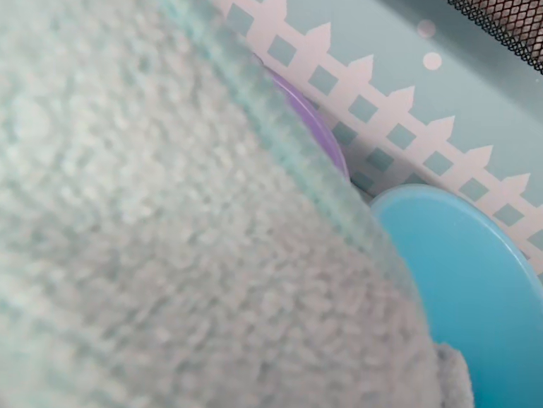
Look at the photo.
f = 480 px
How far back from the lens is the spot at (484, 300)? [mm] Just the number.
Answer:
457
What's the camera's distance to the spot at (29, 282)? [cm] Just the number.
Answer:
5.4
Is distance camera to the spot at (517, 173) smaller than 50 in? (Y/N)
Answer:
Y
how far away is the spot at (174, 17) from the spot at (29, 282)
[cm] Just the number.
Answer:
3.0
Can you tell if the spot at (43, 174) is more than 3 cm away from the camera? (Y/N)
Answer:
Y
